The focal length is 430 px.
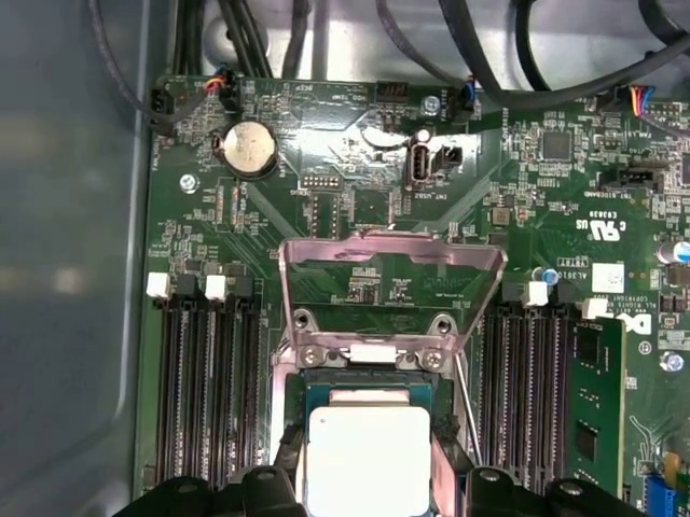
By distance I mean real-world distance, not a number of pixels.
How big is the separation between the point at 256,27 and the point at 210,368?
145 millimetres

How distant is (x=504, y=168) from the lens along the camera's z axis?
172 mm

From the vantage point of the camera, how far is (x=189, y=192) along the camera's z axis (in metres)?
0.17

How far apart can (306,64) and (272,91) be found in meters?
0.03

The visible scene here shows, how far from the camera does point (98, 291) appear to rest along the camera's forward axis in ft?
0.47

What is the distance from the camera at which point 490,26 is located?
18.7cm

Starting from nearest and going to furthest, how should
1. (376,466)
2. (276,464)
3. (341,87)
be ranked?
(276,464) → (376,466) → (341,87)

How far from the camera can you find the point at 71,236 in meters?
0.13

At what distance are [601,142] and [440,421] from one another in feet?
0.42

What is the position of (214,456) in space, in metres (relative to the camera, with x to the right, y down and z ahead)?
(-0.050, 0.074, 0.164)

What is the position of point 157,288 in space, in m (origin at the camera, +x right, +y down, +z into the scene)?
(-0.065, 0.008, 0.150)

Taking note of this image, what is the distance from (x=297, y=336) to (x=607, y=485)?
0.386 feet

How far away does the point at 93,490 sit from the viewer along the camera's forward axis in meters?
0.14

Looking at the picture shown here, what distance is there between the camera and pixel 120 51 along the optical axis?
0.15 meters

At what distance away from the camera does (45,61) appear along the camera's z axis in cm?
11.3

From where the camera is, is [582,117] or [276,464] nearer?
[276,464]

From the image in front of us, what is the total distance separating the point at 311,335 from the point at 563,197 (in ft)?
0.38

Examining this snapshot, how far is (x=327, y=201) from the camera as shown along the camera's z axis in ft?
0.56

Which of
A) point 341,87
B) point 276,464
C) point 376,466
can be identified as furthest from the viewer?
point 341,87

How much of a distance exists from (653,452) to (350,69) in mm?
203

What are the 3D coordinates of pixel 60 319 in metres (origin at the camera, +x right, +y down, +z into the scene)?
(-0.082, 0.016, 0.123)

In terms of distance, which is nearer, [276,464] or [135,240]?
[276,464]
